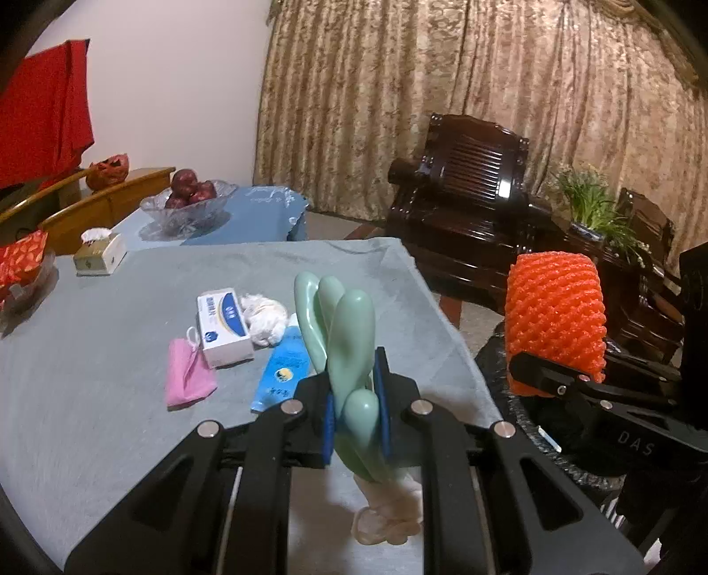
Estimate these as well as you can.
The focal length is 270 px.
1. Compared with pixel (x=544, y=374), is pixel (x=516, y=245) farther from the camera? (Y/N)
Y
2. Pixel (x=201, y=96) vs pixel (x=201, y=297): is the first one nearer the camera? (Y/N)
N
3. distance from camera to pixel (x=186, y=166)?
Around 5.1 feet
4. Could you check if pixel (x=348, y=139) is closer to the camera than 13 feet? (Y/N)
Y
5. From this vantage point, how far off is pixel (x=263, y=158)?
Around 7.4 feet
